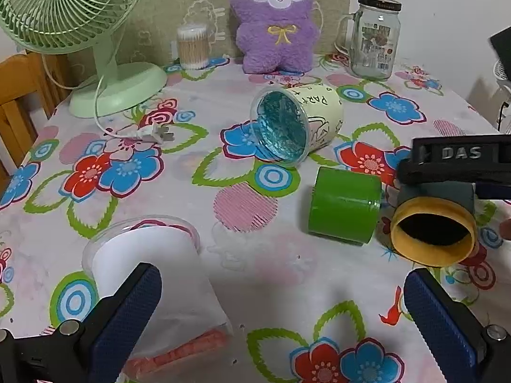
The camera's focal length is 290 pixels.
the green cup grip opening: 4.7 centimeters.
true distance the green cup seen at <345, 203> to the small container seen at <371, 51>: 34.7 centimeters.
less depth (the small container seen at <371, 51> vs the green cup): The green cup.
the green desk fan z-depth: 23.2 centimeters.
